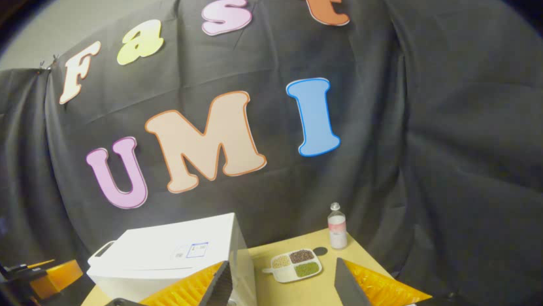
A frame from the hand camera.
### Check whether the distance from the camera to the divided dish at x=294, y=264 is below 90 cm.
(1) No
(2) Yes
(2) Yes

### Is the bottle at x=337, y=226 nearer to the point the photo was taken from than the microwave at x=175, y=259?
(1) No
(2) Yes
(1) No

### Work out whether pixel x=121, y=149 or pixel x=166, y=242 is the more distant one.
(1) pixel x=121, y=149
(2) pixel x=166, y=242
(1) pixel x=121, y=149

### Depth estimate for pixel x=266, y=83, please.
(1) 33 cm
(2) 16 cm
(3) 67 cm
(3) 67 cm

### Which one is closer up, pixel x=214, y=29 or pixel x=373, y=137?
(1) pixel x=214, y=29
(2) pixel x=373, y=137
(1) pixel x=214, y=29

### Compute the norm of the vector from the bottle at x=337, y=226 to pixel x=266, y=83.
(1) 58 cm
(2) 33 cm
(1) 58 cm

